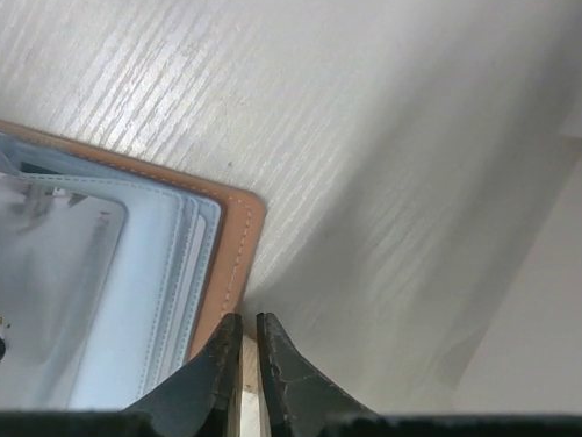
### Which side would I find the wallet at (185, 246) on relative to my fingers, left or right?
left

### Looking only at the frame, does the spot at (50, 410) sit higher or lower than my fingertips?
lower

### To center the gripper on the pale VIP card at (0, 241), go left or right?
left

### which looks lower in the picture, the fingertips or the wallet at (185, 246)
the fingertips

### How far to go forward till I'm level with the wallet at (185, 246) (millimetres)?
14

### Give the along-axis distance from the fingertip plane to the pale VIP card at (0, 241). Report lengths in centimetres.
0.9

